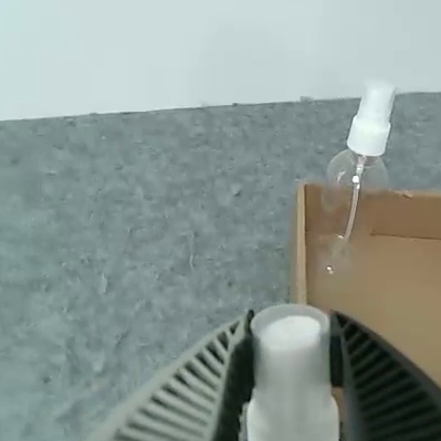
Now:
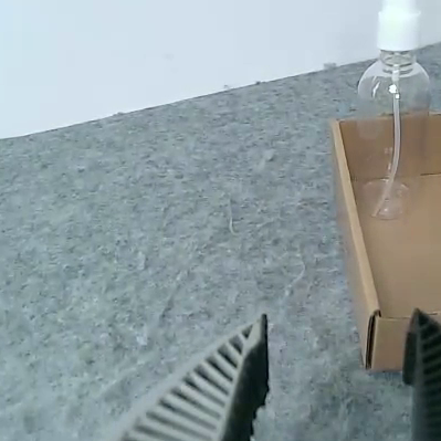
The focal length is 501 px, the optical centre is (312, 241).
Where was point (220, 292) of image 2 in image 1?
[173, 327]
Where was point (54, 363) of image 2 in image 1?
[11, 377]
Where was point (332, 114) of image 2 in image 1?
[300, 153]
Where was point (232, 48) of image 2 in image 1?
[216, 67]
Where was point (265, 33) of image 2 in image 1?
[250, 60]
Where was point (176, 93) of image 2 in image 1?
[153, 99]
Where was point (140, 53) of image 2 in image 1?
[125, 59]
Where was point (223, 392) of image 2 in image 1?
on the gripper
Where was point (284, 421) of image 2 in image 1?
out of view
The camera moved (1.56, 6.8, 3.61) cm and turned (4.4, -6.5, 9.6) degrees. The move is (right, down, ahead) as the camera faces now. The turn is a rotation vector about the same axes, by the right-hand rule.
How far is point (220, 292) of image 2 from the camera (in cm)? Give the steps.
In image 1: (173, 327)
Lens distortion: small
Without the rotation = (173, 327) rotated by (-4.4, 6.5, -9.6) degrees = (250, 382)
Parallax in y = 382 - 292 = 90 px
Pixels from centre = 382 - 241 = 141 px
Depth = (focal length × move down - pixels from centre × move ahead) / parallax = (501 × 6.8 - 141 × 3.61) / 90 = (3406.8 - 509.01) / 90 = 2897.79 / 90 = 32.2 cm
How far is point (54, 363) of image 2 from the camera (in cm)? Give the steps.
In image 1: (11, 377)
Lens distortion: small
Without the rotation = (11, 377) rotated by (-4.4, 6.5, -9.6) degrees = (105, 453)
Parallax in y = 453 - 363 = 90 px
Pixels from centre = 453 - 241 = 212 px
Depth = (focal length × move down - pixels from centre × move ahead) / parallax = (501 × 6.8 - 212 × 3.61) / 90 = (3406.8 - 765.32) / 90 = 2641.48 / 90 = 29.3 cm
